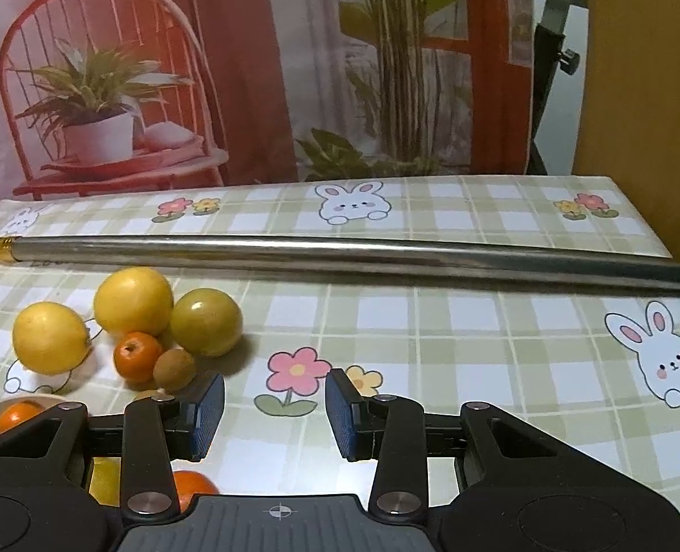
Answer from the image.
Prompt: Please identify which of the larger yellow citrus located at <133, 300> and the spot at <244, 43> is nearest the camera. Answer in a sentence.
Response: Between the larger yellow citrus located at <133, 300> and the spot at <244, 43>, the one closer to the camera is the larger yellow citrus located at <133, 300>.

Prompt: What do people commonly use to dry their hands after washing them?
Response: A towel.

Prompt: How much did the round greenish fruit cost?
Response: I can't tell its price from a photo.

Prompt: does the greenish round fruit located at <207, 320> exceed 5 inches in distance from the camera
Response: yep

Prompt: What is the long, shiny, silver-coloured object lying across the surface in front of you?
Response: It is a metal pole or tube.

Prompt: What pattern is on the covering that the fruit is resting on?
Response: Green and white checks with bunnies and flowers.

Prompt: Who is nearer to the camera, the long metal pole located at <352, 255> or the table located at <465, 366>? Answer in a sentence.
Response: Between the long metal pole located at <352, 255> and the table located at <465, 366>, the one more in the foreground is the table.

